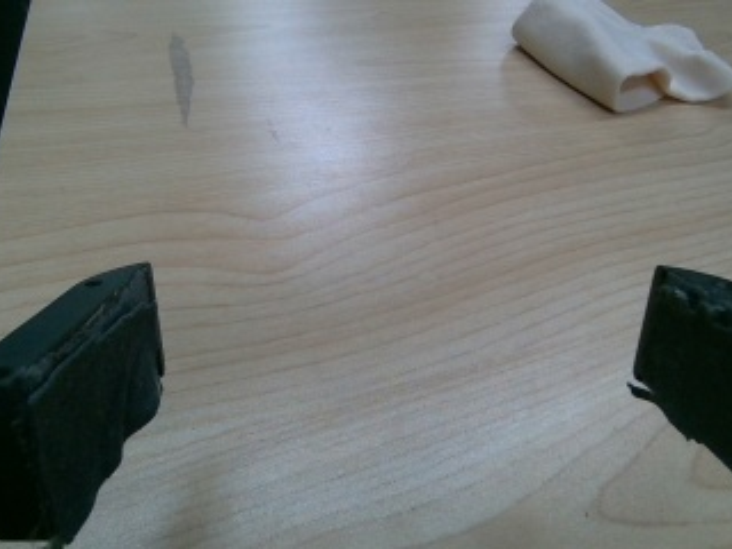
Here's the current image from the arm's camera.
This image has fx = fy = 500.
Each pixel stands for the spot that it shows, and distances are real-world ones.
the point at [559, 424] ↔ the point at [261, 165] distance: 0.131 meters
nearer to lens (the point at [145, 104] / the point at [559, 424]): the point at [559, 424]
distance between the point at [145, 104] and the point at [227, 218]: 0.083 meters
nearer to lens (the point at [566, 470] / the point at [227, 218]): the point at [566, 470]
the point at [335, 120] distance to camera: 0.212 meters
the point at [261, 165] distance from lens: 0.184 meters
depth at the point at [30, 314]: 0.129 meters
